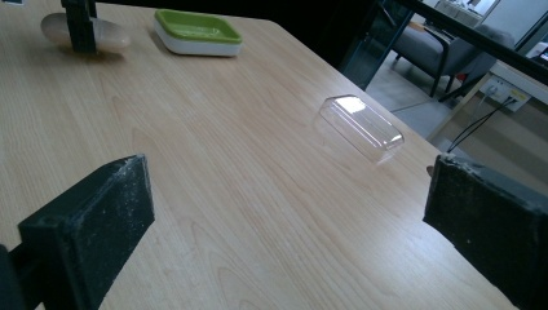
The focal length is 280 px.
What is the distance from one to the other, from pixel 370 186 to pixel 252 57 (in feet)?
1.08

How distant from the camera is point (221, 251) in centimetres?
23.1

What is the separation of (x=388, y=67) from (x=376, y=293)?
3.17 metres

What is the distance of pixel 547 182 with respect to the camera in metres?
1.16

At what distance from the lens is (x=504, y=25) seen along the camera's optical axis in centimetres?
273.9

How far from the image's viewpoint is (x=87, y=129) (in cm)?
27.6

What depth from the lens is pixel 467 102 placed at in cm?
127.0

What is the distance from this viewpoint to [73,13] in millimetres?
290

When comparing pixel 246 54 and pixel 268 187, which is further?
pixel 246 54

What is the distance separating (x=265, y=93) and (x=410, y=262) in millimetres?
305

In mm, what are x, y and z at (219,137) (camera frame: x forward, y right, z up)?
(334, -65, 20)

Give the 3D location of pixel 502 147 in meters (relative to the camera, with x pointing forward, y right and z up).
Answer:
(1.227, 1.006, 0.030)

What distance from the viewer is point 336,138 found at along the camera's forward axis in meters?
0.42

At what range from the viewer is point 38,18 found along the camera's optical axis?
15.27 inches

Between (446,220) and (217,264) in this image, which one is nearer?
(446,220)

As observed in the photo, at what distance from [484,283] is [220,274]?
0.29 metres

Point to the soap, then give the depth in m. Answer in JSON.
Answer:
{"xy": [109, 40], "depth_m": 0.346}

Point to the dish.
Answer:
(197, 30)

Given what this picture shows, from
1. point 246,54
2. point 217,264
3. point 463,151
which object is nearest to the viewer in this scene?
point 217,264

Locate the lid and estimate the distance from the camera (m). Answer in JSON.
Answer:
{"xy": [358, 127], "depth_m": 0.432}
